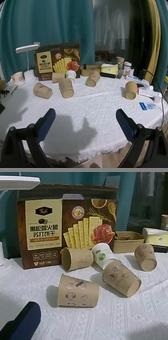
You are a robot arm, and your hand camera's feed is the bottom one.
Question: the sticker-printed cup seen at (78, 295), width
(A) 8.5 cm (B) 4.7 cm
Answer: A

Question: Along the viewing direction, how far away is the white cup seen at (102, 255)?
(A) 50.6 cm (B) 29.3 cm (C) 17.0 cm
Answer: A

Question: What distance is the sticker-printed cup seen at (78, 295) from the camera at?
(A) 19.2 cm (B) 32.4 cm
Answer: B

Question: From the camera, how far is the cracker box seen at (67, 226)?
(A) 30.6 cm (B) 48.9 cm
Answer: B

